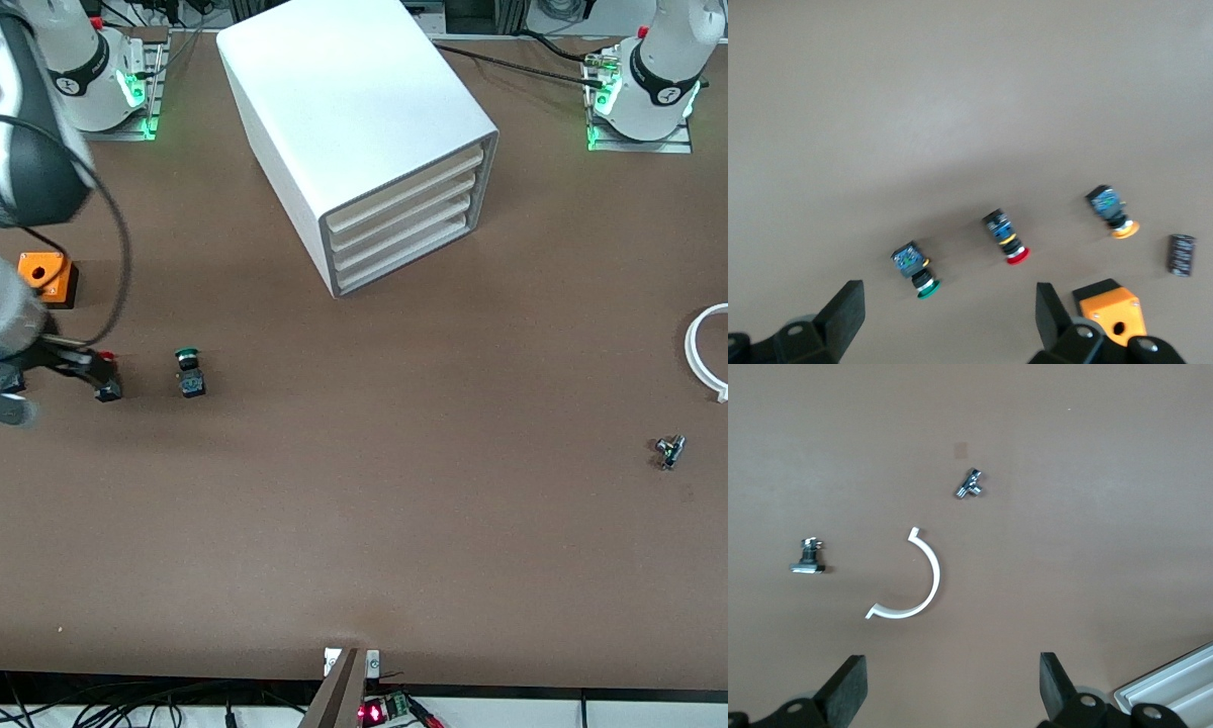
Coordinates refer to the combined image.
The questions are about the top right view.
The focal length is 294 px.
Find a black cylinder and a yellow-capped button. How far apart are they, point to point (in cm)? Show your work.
Black cylinder: at (1181, 253), depth: about 45.6 cm
Yellow-capped button: at (1113, 212), depth: about 43.4 cm
Difference in the image plane: about 13.7 cm
Depth difference = 45.6 - 43.4 = 2.2 cm
Total distance = sqrt(difference in the image plane^2 + depth difference^2) = sqrt(13.7^2 + 2.2^2) = 13.9 cm
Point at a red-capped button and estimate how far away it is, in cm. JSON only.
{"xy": [1005, 240], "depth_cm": 41.5}
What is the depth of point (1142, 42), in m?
0.432
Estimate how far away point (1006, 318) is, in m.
0.471
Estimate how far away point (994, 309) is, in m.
0.467
